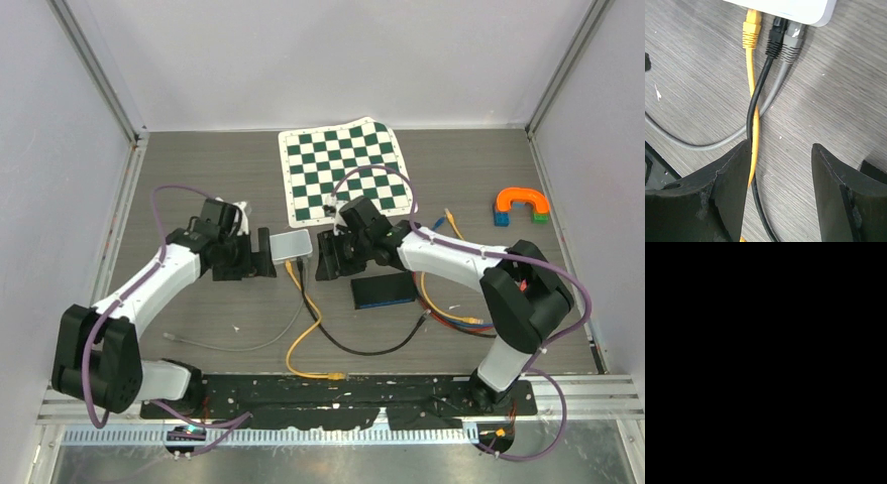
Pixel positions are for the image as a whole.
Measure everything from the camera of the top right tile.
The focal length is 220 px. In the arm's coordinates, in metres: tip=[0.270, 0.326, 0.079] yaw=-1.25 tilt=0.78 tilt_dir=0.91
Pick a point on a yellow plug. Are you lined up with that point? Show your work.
Yellow plug: at (751, 24)
Spot straight below the gripper: (813, 124)
Error right in the image ≈ -0.053 m
Error up in the image ≈ 0.087 m
Image right, in the arm's axes = (cos(yaw), sin(yaw)) = (cos(-1.25), sin(-1.25)) = (0.315, -0.949)
Image up, in the arm's axes = (-sin(yaw), cos(yaw)) = (0.949, 0.315)
Move = error right * image right + error up * image up = -0.053 * (0.315, -0.949) + 0.087 * (0.949, 0.315) = (0.066, 0.078) m
Target = tip + move = (0.270, 0.326) + (0.066, 0.078) = (0.336, 0.404) m
Distance to move = sqrt(0.066^2 + 0.078^2) = 0.102 m
Lined up (within 0.02 m)? 0.102 >= 0.02, so no
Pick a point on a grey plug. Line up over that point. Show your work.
Grey plug: at (793, 41)
Spot straight below the gripper: (813, 124)
Error right in the image ≈ -0.018 m
Error up in the image ≈ 0.072 m
Image right, in the arm's axes = (cos(yaw), sin(yaw)) = (cos(-1.25), sin(-1.25)) = (0.315, -0.949)
Image up, in the arm's axes = (-sin(yaw), cos(yaw)) = (0.949, 0.315)
Move = error right * image right + error up * image up = -0.018 * (0.315, -0.949) + 0.072 * (0.949, 0.315) = (0.063, 0.040) m
Target = tip + move = (0.270, 0.326) + (0.063, 0.040) = (0.333, 0.366) m
Distance to move = sqrt(0.063^2 + 0.040^2) = 0.075 m
Lined up to begin with (within 0.02 m)? 0.075 >= 0.02, so no
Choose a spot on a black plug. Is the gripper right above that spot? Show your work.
Black plug: at (775, 33)
Spot straight below the gripper: (813, 124)
Error right in the image ≈ -0.032 m
Error up in the image ≈ 0.079 m
Image right, in the arm's axes = (cos(yaw), sin(yaw)) = (cos(-1.25), sin(-1.25)) = (0.315, -0.949)
Image up, in the arm's axes = (-sin(yaw), cos(yaw)) = (0.949, 0.315)
Move = error right * image right + error up * image up = -0.032 * (0.315, -0.949) + 0.079 * (0.949, 0.315) = (0.065, 0.055) m
Target = tip + move = (0.270, 0.326) + (0.065, 0.055) = (0.335, 0.381) m
Distance to move = sqrt(0.065^2 + 0.055^2) = 0.085 m
Lined up (within 0.02 m)? 0.085 >= 0.02, so no
